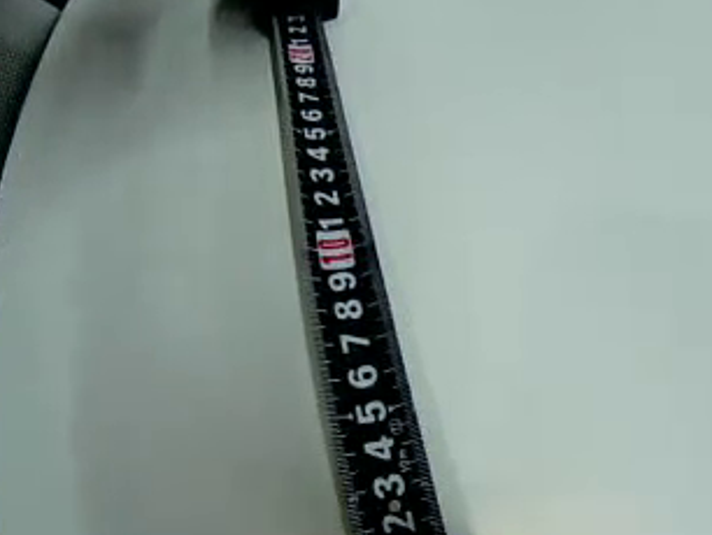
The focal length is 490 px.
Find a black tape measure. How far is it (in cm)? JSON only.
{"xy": [389, 496], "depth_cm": 11.7}
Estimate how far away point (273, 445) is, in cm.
13.9
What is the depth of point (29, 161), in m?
0.185
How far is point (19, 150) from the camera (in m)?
0.190
